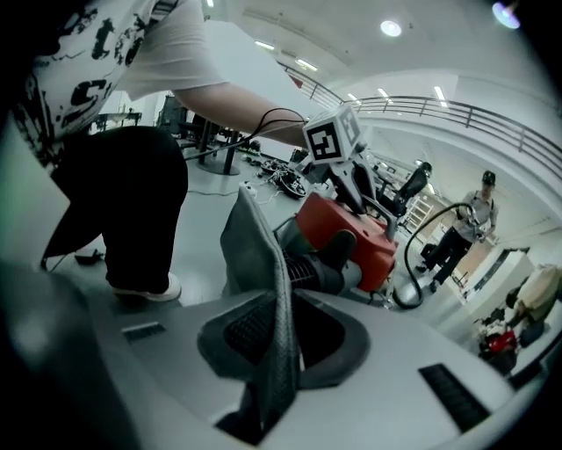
camera distance the spot at pixel (x=305, y=192) minus the spot at pixel (x=208, y=235) (cm) = 97
the spot at pixel (x=198, y=181) observed depth (cm) = 105
Distance (the spot at pixel (x=305, y=192), the spot at pixel (x=198, y=181)) (cm) = 117
the spot at pixel (x=176, y=272) camera distance (cm) = 41
lens-to-spot at pixel (x=182, y=250) distance (cm) = 49
